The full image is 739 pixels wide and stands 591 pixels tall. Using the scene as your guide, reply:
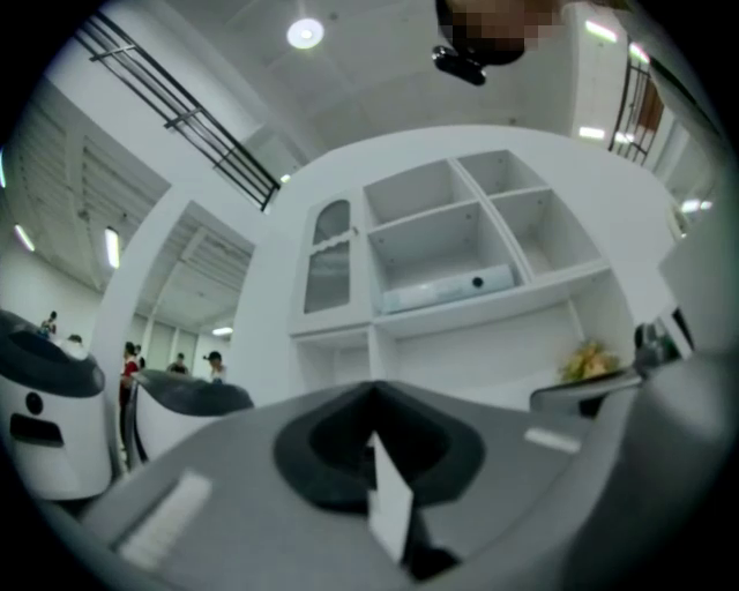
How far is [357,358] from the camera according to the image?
0.662 m

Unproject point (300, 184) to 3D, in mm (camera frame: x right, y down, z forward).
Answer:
(-819, -1319, 1739)

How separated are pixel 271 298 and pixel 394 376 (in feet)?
3.049

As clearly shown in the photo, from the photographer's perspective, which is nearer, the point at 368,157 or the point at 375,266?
the point at 375,266

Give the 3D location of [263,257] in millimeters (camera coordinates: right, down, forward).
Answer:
(-922, -336, 1340)

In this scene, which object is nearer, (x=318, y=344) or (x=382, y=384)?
(x=382, y=384)

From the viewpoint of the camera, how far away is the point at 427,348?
23.31 inches

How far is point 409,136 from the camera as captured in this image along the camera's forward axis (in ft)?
4.190

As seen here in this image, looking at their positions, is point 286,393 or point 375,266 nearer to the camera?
point 375,266

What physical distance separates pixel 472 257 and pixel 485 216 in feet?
0.723

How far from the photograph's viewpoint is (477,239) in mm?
586

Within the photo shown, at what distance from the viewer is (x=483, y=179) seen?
63.3 cm

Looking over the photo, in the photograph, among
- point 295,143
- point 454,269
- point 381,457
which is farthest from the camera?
point 295,143

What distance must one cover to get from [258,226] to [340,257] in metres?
1.612

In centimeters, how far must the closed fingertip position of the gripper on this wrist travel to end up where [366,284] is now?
37.7

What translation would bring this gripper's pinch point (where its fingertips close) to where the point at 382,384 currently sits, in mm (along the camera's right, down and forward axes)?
(-1, 3, -7)

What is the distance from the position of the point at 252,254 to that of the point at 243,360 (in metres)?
1.194

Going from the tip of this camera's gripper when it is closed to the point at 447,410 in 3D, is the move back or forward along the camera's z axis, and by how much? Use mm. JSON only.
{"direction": "back", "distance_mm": 42}

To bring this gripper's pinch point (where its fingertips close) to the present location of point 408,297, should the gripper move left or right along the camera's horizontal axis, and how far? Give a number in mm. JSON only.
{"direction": "right", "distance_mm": 84}

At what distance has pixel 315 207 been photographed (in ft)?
2.544

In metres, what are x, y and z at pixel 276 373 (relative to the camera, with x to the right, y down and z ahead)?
(-0.487, 0.396, 0.790)

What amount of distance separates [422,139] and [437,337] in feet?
5.432

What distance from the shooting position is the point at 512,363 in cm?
45.7

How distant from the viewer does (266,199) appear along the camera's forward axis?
192.7 cm

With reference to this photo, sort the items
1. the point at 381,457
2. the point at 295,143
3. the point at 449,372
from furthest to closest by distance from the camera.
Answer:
the point at 295,143, the point at 449,372, the point at 381,457

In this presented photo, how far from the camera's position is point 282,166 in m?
3.119

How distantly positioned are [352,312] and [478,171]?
81.1 centimetres
